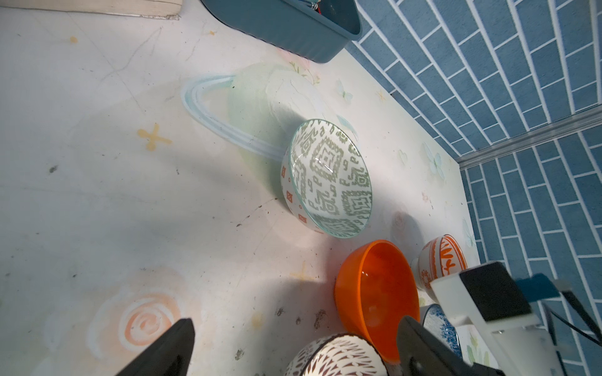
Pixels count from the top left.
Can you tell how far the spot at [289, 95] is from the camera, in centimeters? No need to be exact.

~29 cm

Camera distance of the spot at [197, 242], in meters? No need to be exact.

~0.18 m

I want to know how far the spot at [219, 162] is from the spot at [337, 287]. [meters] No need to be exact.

~0.17 m

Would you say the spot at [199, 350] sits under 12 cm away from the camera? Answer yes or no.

no

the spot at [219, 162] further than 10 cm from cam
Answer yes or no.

yes

